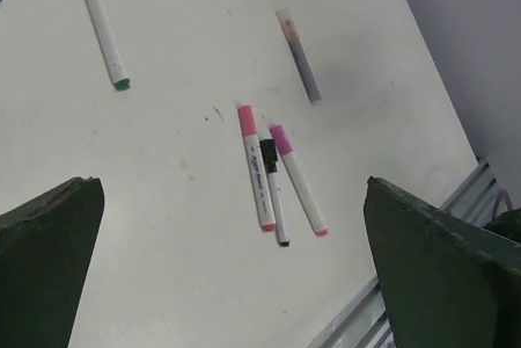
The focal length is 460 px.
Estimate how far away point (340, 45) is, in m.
0.593
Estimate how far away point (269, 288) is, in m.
0.411
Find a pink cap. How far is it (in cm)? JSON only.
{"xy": [277, 130], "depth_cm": 46.5}
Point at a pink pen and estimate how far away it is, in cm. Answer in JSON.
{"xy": [315, 217], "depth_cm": 46.4}
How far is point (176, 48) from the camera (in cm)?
42.1
